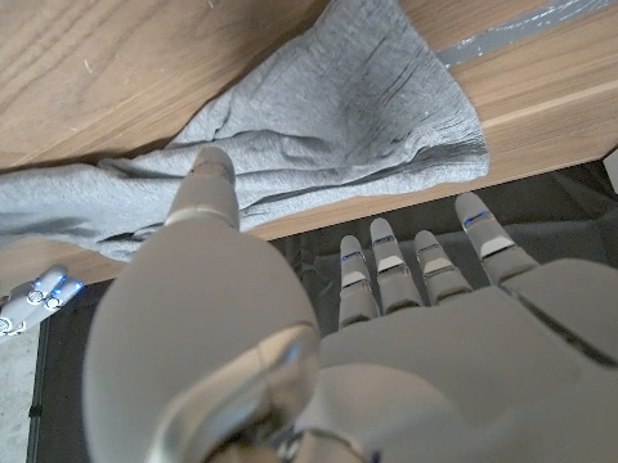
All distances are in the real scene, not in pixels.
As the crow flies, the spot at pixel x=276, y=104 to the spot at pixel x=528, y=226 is 14.9 inches.
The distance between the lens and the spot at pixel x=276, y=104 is 7.7 inches.
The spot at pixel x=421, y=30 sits 6.7 inches from the camera.
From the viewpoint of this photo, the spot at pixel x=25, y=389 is 31.3 inches away.
